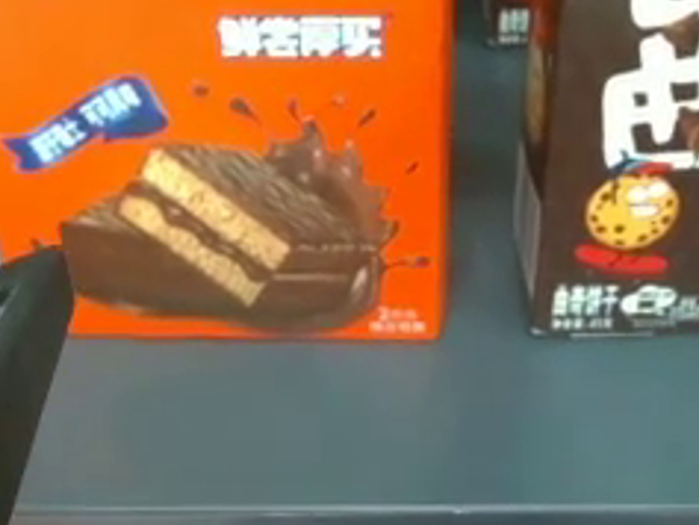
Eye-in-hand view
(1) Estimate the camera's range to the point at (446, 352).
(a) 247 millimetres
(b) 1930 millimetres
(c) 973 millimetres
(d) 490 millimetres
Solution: (a)
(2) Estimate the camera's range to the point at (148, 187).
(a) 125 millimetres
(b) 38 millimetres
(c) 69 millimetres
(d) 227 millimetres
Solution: (d)
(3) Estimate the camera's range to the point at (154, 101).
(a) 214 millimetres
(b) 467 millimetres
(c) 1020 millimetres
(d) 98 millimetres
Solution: (a)
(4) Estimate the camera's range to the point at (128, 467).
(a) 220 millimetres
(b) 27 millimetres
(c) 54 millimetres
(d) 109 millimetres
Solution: (a)
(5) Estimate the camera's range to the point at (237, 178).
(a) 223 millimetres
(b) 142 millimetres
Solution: (a)
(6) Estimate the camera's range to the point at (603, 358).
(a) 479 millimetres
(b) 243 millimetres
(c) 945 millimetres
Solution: (b)
